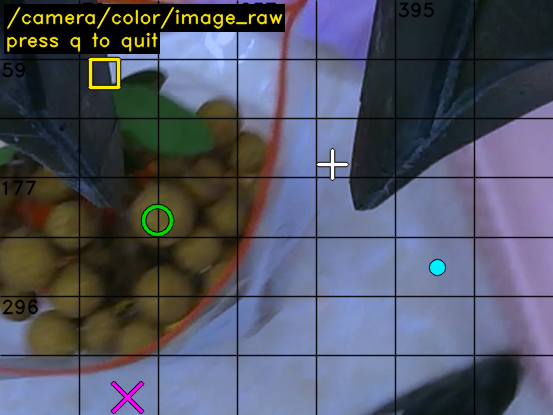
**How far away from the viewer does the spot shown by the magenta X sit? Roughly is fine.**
44 centimeters.

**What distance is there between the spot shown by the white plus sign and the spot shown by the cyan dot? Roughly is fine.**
It comes to 10 centimeters.

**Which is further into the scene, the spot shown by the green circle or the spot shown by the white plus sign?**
It would be the spot shown by the white plus sign.

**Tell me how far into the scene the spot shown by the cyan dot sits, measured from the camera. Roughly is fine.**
Maybe 44 centimeters.

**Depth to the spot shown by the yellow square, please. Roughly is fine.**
The depth is 13 centimeters.

